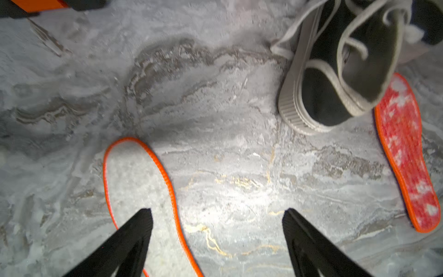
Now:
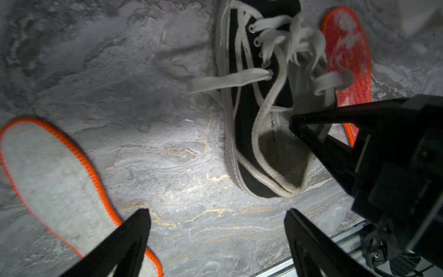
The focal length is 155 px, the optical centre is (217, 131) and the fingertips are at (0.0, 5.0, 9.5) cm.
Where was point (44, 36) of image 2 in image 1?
[157, 75]
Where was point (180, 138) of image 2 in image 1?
[247, 170]
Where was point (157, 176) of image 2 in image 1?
[223, 203]
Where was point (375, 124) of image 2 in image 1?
out of view
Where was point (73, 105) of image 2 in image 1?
[166, 130]
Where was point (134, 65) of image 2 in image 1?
[219, 103]
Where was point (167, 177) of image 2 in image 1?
[231, 205]
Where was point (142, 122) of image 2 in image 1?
[218, 151]
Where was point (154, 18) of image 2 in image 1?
[240, 69]
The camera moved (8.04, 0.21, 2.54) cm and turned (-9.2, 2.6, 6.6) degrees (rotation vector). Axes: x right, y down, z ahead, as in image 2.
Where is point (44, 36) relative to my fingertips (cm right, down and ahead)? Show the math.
In image 1: (157, 75)
Lens distortion: small
Without the rotation = (157, 75) rotated by (9.2, -2.6, -6.6) degrees = (136, 52)
Disparity in x = 136 − 44 = 92 px
Pixels from centre = 136 − 217 = -81 px
Depth = (focal length × move right − pixels from centre × move ahead) / disparity = (155 × 8.04 − (-81) × 2.54) / 92 = (1246.2 − (-205.74)) / 92 = 1451.94 / 92 = 15.8 cm
Right of the camera ≈ -17.8 cm
Down from the camera ≈ -9.0 cm
Offset = (right, down, depth) − fingertips = (-17.8, -9.0, 15.8) − (0.0, 5.0, 9.5) = (-17.8, -14.0, 6.3) cm
Between the fingers? no
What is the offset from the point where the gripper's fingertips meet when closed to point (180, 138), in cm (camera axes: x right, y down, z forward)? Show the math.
In image 1: (247, 170)
Lens distortion: small
Without the rotation = (247, 170) rotated by (9.2, -2.6, -6.6) degrees = (242, 141)
Disparity in x = 242 − 180 = 62 px
Pixels from centre = 242 − 217 = 25 px
Depth = (focal length × move right − pixels from centre × move ahead) / disparity = (155 × 8.04 − 25 × 2.54) / 62 = (1246.2 − 63.5) / 62 = 1182.7 / 62 = 19.1 cm
Right of the camera = (x − centre x) × depth / focal length = (180 − 217) × 19.1 / 155 = -4.6 cm
Down from the camera = (y − centre y) × depth / focal length = (138 − 131) × 19.1 / 155 = 0.9 cm
Offset = (right, down, depth) − fingertips = (-4.6, 0.9, 19.1) − (0.0, 5.0, 9.5) = (-4.6, -4.1, 9.6) cm
Between the fingers? no
